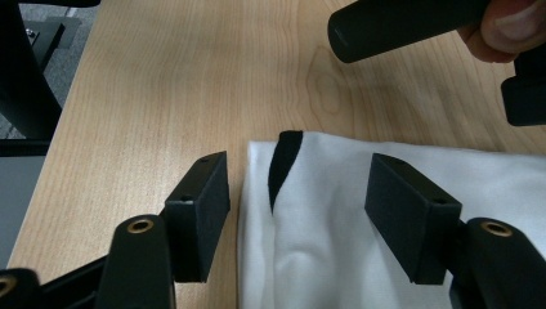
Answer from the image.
depth of the small black tag at (283, 165)
(Unit: inches) Leave out the unit.
=> 4.4
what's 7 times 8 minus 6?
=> 50
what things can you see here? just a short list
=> folded cloth, wooden table, black gripper jaws, part of a hand, dark cylindrical object
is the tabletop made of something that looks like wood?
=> yes, it has a wood grain look
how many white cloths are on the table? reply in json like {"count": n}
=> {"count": 1}
